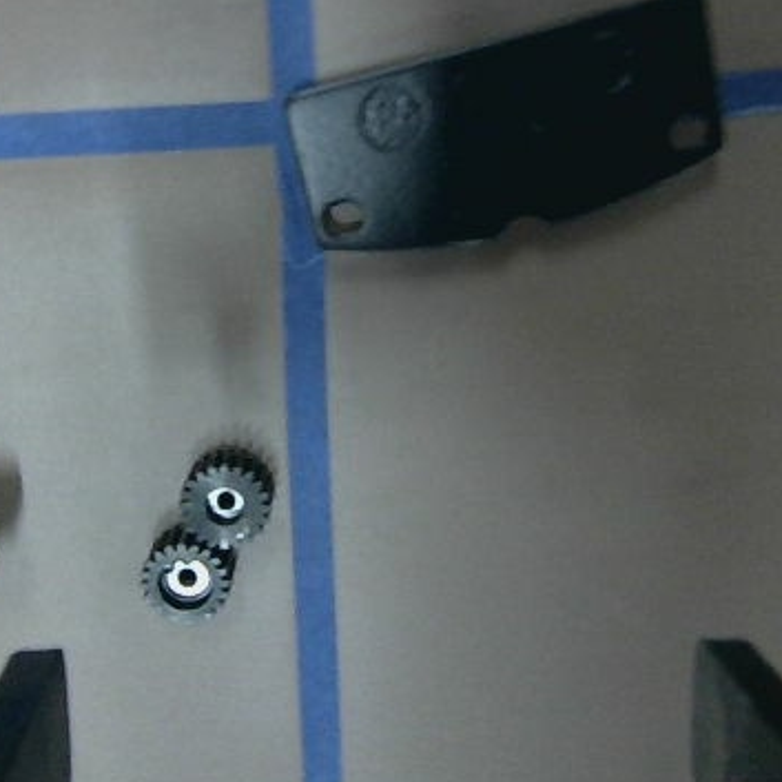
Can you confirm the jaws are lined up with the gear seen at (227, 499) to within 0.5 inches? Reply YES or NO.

NO

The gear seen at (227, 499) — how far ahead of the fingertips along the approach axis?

3.3 inches

